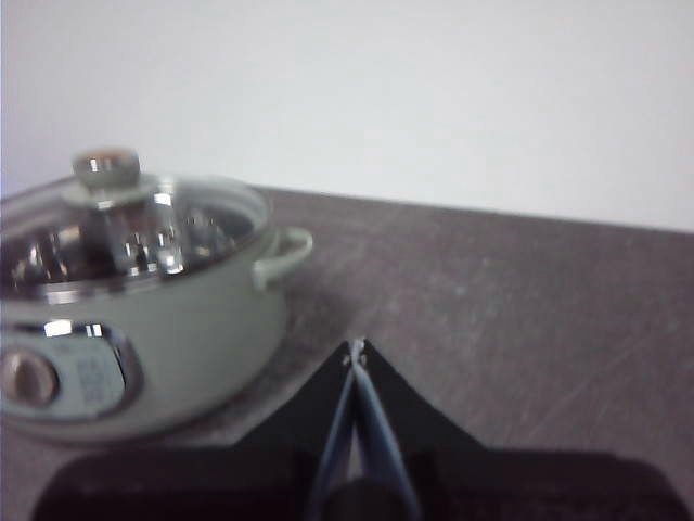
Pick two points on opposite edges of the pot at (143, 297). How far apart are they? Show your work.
Physical size: about 19.3 cm
Opposite edges: (156, 176), (156, 430)
Size in pixels = 430 - 176 = 254 px
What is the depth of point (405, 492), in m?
0.075
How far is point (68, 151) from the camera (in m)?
1.061
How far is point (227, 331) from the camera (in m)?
0.352
